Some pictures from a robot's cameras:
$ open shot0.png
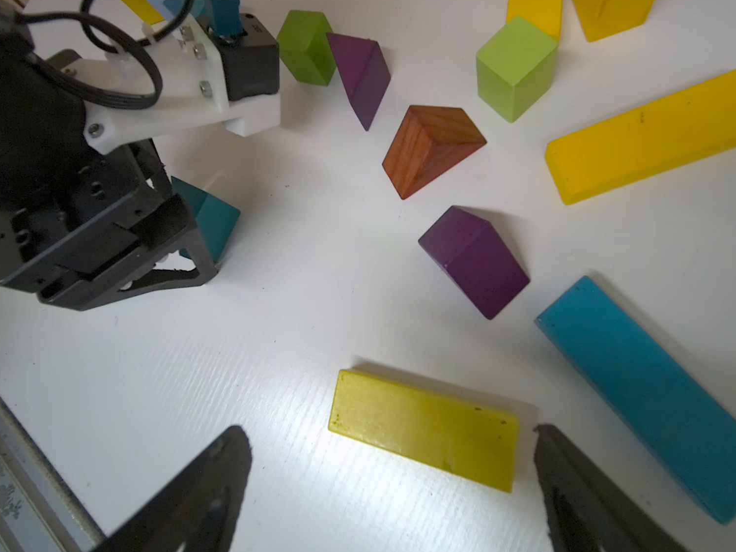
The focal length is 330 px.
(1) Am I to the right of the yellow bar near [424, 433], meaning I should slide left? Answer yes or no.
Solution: no
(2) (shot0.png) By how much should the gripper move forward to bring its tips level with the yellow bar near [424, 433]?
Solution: About 0.042 metres.
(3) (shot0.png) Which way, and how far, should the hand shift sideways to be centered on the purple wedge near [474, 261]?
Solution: It comes to 0.041 metres right.
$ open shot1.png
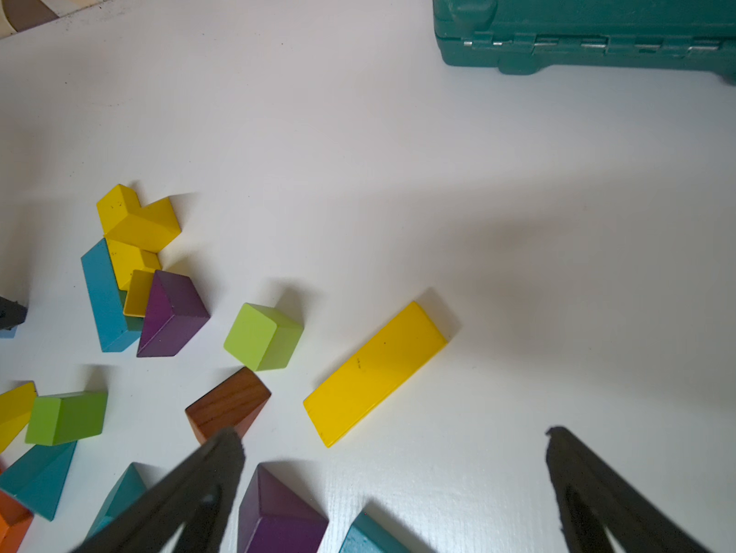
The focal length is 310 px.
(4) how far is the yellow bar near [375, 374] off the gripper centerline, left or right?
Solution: Around 0.009 metres left.
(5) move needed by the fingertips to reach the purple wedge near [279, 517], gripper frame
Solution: Move 0.061 metres left, 0.100 metres down and 0.033 metres forward.
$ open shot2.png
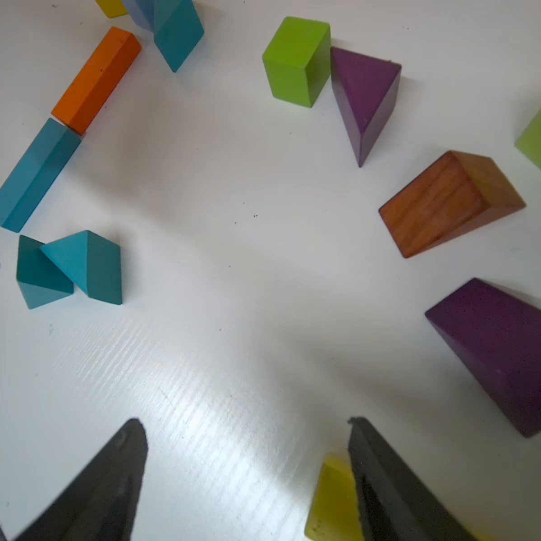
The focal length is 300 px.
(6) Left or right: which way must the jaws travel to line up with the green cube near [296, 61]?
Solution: Right, no doubt.
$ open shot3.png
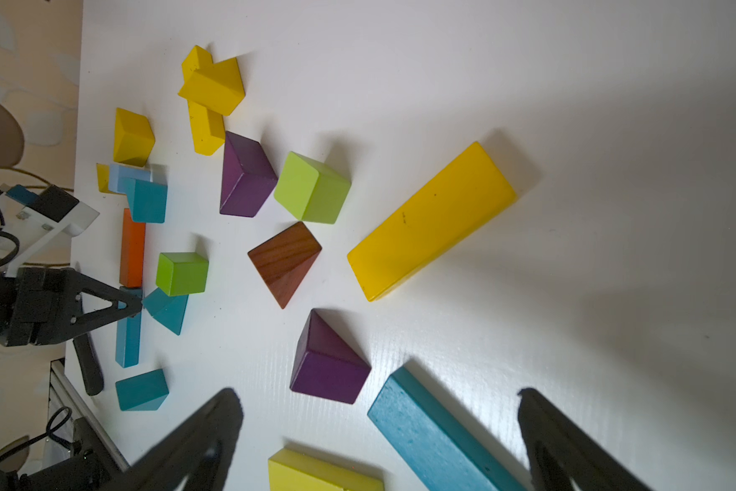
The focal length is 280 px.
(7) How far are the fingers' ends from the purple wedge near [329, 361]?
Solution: My estimate: 0.073 metres.
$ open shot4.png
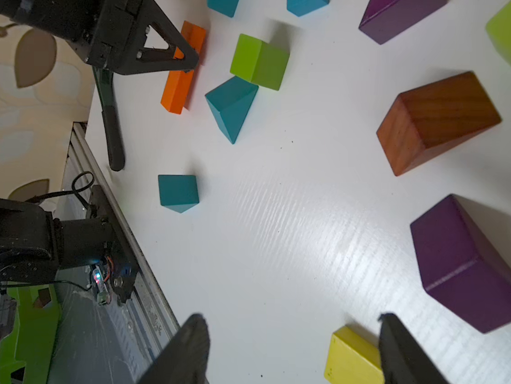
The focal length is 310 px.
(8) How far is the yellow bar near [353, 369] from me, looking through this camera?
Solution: It's 0.177 metres away.
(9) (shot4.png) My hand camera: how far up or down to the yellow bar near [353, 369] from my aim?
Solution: Looks like 0.092 metres down.
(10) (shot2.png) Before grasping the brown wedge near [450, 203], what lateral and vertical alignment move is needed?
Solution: 0.092 metres right and 0.050 metres up in the tool frame.
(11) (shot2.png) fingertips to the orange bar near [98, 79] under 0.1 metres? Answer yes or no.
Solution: no
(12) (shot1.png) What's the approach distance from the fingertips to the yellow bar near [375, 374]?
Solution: It's 0.074 metres.
